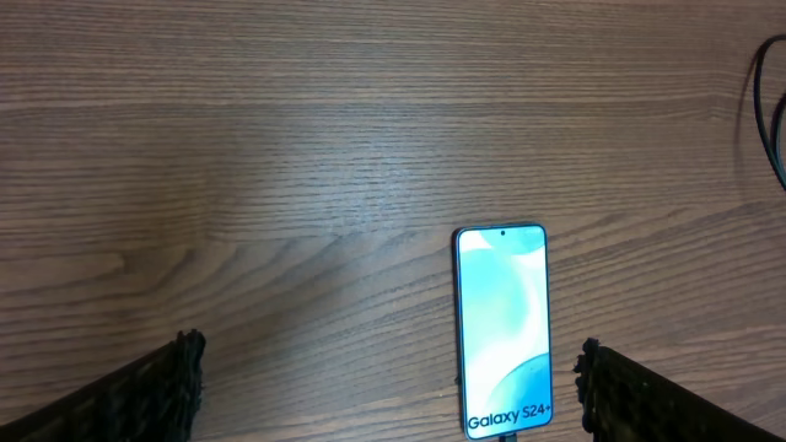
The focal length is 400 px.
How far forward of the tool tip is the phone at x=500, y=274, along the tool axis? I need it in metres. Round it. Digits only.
0.18

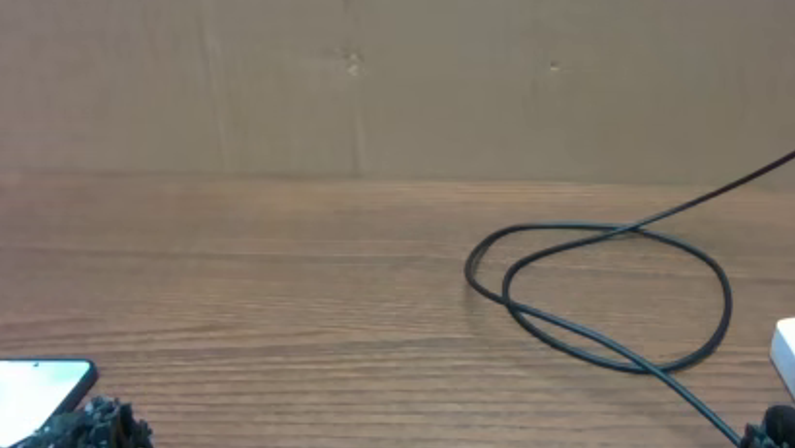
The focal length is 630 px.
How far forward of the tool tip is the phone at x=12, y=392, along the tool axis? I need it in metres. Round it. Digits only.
0.21

